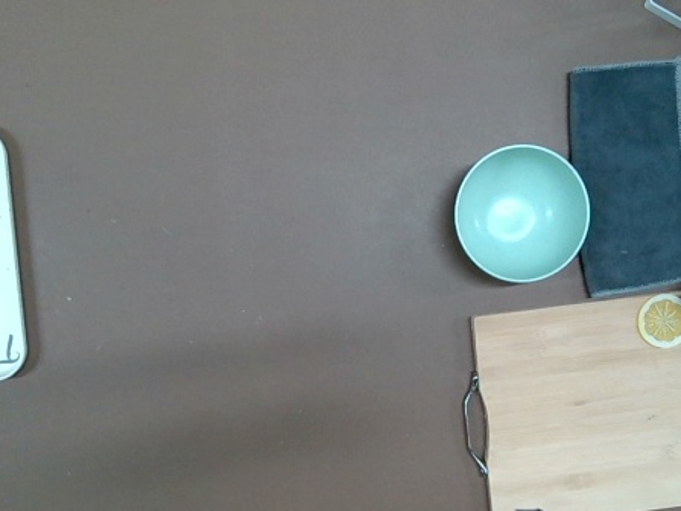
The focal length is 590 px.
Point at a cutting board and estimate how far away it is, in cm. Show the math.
Location: (593, 409)
Opposite edges: (619, 298), (642, 510)
Span in the image = √((642 − 619)² + (510 − 298)²) = 213 px
True span ≈ 23.5 cm
Distance from the camera = focal length × true span / span in the image = 590 × 23.5 / 213 = 65.1 cm
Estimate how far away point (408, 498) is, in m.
0.640
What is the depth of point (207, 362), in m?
0.621
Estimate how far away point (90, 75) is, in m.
0.593
